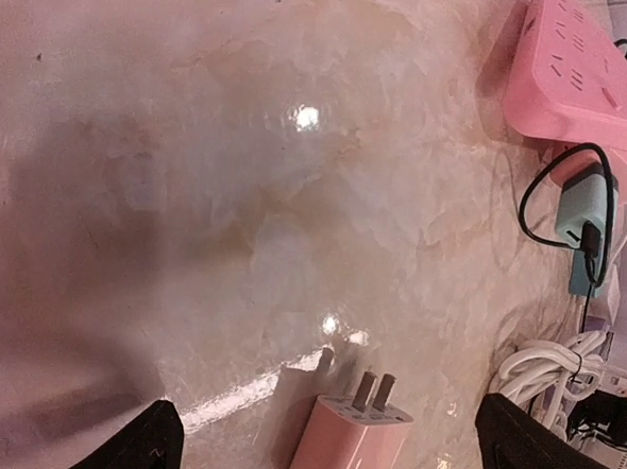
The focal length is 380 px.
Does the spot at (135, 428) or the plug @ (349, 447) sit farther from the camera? the plug @ (349, 447)
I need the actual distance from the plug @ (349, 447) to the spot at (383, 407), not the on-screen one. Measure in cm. 2.7 centimeters
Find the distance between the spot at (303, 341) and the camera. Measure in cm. 13.3 centimeters
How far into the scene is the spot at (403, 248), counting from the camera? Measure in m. 0.158 meters
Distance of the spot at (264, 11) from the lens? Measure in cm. 10.6 centimeters
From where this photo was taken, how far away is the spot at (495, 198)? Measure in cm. 20.1 centimeters
